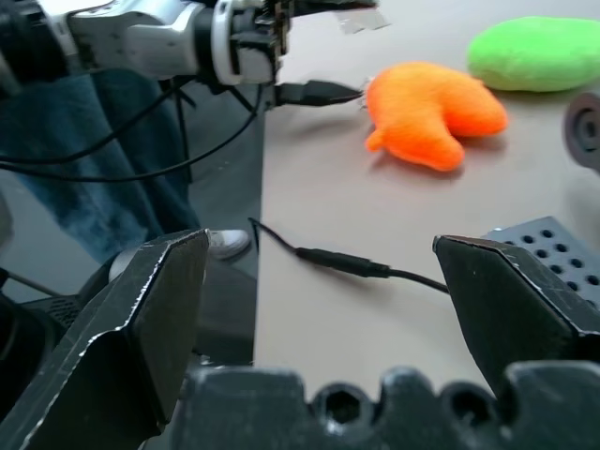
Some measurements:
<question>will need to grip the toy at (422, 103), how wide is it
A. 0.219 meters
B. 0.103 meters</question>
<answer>B</answer>
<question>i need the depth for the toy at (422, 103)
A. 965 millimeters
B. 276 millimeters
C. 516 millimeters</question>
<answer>B</answer>
